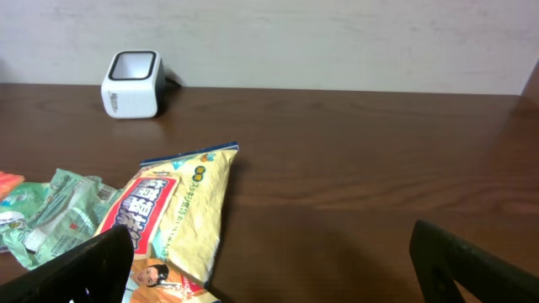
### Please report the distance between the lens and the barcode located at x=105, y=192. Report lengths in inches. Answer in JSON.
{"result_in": 11.6}

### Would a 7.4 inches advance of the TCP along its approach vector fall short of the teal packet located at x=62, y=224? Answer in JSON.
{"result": false}

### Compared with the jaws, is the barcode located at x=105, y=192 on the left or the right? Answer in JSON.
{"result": "left"}

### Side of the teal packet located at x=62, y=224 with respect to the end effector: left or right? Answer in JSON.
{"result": "left"}

